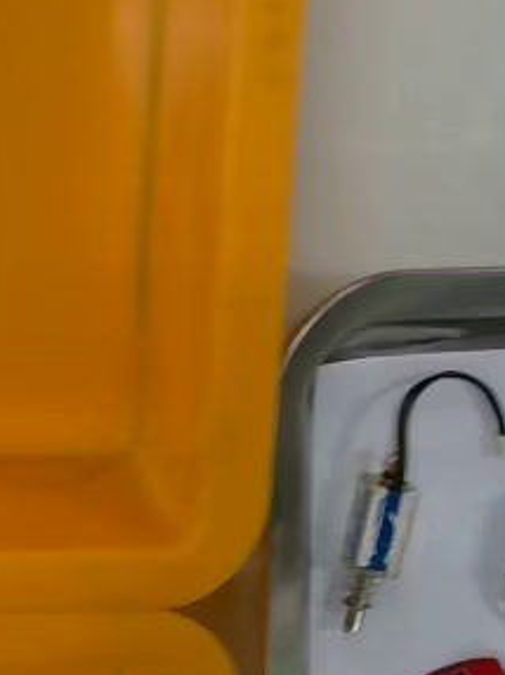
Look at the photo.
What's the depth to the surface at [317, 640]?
0.303m.
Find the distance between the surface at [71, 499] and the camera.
0.241m.
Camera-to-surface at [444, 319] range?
0.283m.
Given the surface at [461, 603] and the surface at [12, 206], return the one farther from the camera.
The surface at [461, 603].
